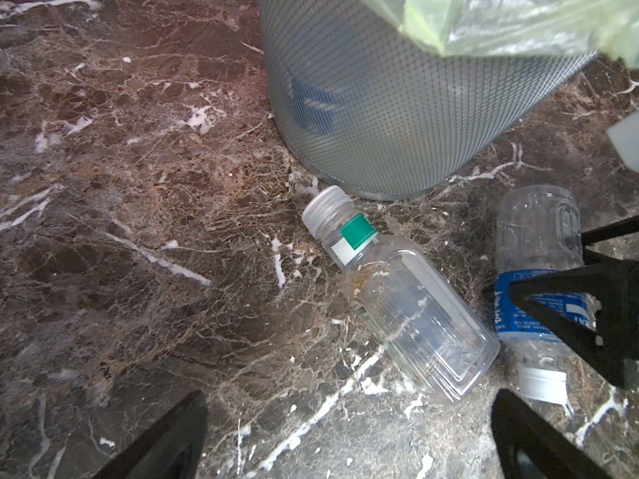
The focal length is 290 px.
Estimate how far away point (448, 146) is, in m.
0.195
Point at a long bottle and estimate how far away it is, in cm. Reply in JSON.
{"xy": [420, 319], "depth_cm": 19.1}
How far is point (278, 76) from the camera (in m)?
0.211
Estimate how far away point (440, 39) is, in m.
0.095
